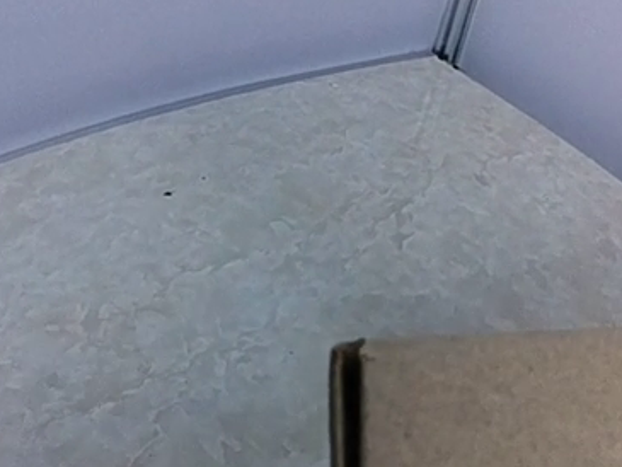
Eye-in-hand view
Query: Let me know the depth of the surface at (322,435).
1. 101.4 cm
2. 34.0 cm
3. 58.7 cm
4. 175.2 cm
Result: 2.
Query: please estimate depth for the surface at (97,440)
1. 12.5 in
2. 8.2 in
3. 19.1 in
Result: 1.
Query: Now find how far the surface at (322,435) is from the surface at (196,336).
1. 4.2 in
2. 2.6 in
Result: 1.
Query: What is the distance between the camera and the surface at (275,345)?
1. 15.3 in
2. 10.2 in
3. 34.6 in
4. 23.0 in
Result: 1.
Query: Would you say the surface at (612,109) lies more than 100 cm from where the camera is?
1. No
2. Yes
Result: 1.
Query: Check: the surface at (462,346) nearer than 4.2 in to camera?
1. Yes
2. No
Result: 1.
